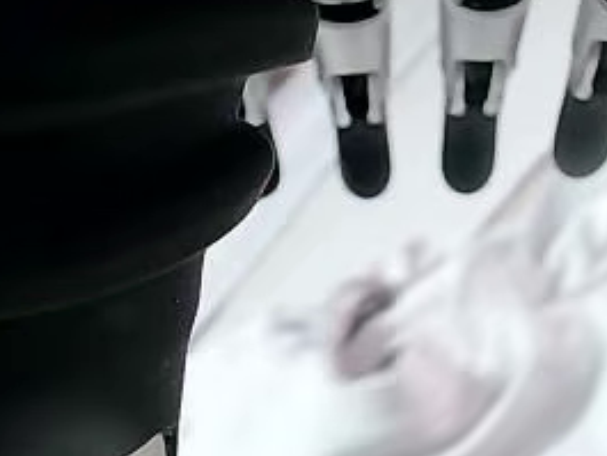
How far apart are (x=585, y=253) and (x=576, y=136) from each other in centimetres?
16.7

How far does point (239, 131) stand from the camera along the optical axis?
0.236 feet

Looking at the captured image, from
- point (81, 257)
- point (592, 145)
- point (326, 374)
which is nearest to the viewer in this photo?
point (81, 257)

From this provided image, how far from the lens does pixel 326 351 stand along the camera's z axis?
283 mm

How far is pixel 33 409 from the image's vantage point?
6.4 cm

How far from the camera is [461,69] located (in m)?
0.161

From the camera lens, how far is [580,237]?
0.323m

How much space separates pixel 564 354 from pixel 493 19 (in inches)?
6.19

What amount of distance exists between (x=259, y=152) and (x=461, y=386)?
201mm

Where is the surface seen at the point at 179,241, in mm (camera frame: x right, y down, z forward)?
(-10, 1, 65)

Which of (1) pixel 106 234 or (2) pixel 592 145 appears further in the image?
(2) pixel 592 145

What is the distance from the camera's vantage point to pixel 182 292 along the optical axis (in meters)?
0.072

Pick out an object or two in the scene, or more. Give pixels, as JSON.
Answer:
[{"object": "clothes", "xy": [445, 402]}]

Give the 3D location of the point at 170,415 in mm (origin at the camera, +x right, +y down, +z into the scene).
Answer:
(-14, 20, 76)

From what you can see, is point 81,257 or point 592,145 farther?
point 592,145

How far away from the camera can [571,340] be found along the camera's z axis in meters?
0.267

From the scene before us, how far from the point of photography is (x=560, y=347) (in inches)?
10.40

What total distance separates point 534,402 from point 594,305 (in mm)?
61
